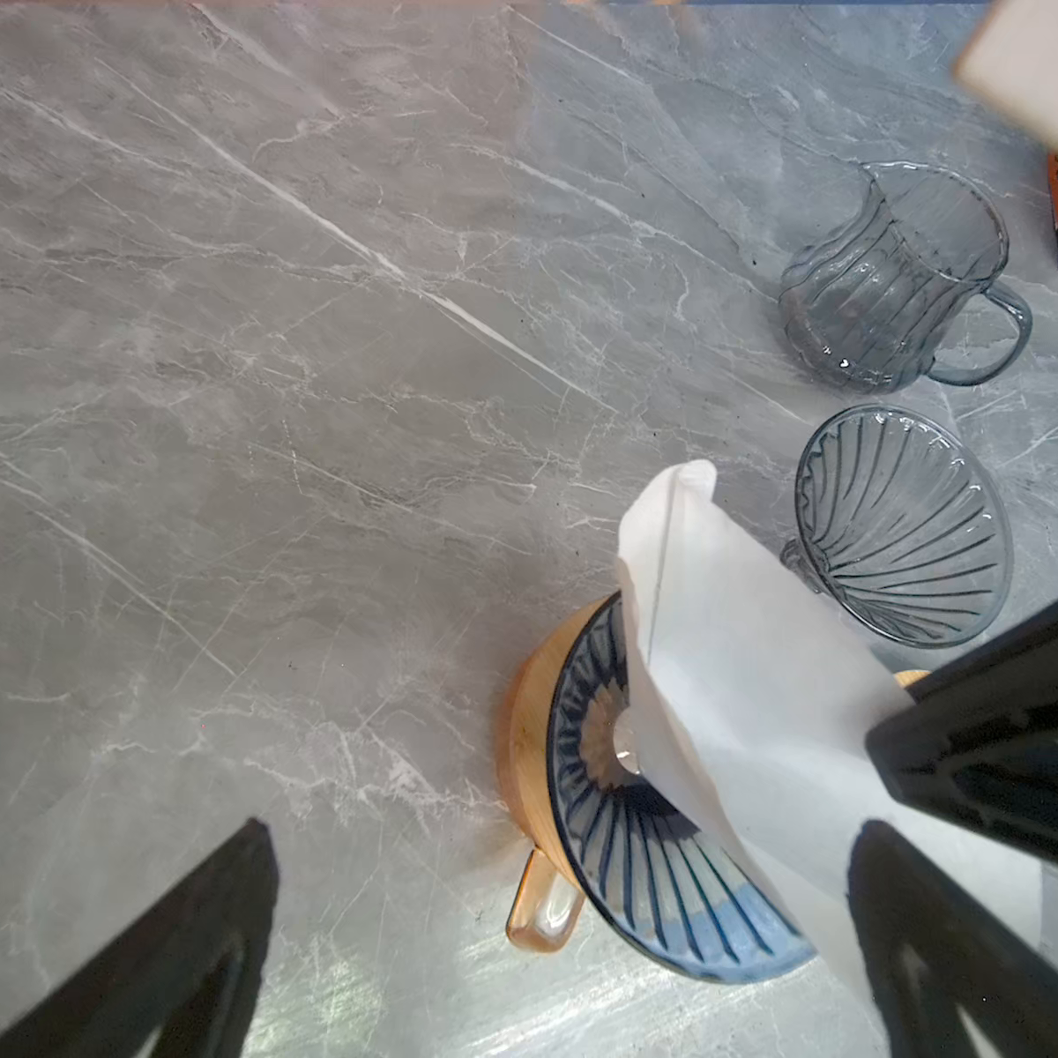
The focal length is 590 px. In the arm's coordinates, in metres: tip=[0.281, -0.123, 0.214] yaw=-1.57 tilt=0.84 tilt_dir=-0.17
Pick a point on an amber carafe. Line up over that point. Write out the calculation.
Amber carafe: pixel (542, 906)
Going straight down, the gripper lands at: (479, 791)
Offset right in the image ≈ 0.019 m
Offset up in the image ≈ -0.031 m
Image right, in the arm's axes = (cos(yaw), sin(yaw)) = (cos(-1.57), sin(-1.57)) = (0.001, -1.000)
Image up, in the arm's axes = (-sin(yaw), cos(yaw)) = (1.000, 0.001)
Move = offset right * image right + offset up * image up = 0.019 * (0.001, -1.000) + (-0.031) * (1.000, 0.001) = (-0.031, -0.019) m
Target = tip + move = (0.281, -0.123) + (-0.031, -0.019) = (0.250, -0.142) m
Length of the move = sqrt((-0.031)^2 + (-0.019)^2) = 0.036 m
Lined up already (within 0.02 m)? 0.036 >= 0.02, so no
